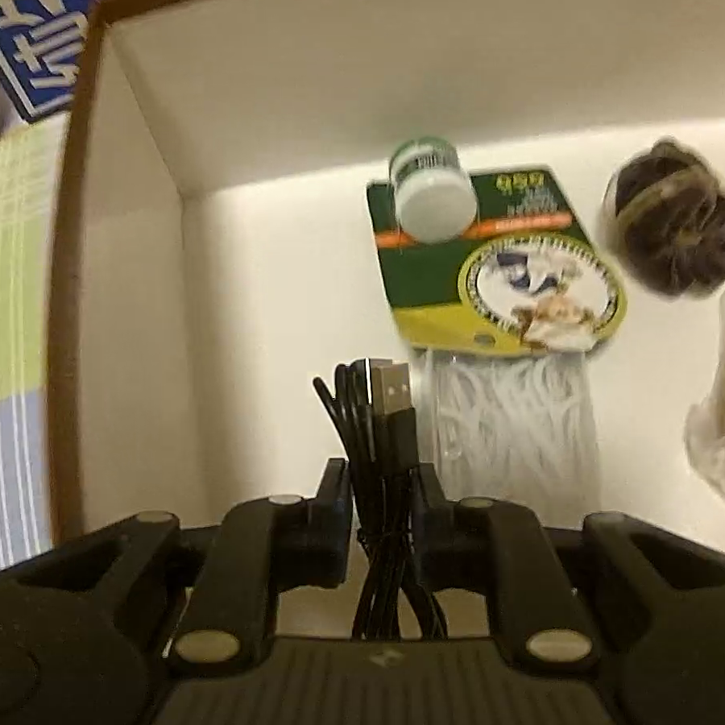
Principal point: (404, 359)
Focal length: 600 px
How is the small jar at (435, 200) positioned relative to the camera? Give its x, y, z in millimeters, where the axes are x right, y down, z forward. (20, -50, 228)
